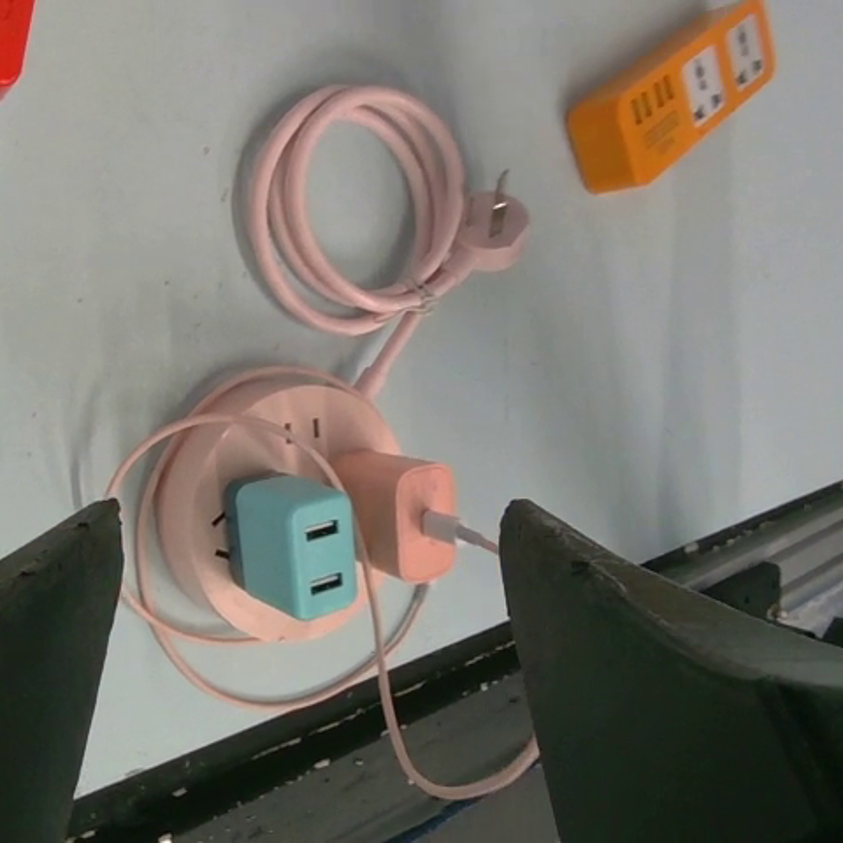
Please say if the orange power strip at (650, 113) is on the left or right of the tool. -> Right.
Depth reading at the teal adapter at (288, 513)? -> Approx. 23.7 centimeters.
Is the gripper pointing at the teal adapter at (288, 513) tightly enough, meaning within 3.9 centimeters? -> No.
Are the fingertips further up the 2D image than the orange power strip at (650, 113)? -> No.
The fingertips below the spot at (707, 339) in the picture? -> Yes.
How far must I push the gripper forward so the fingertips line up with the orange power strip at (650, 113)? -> Approx. 28.8 centimeters.
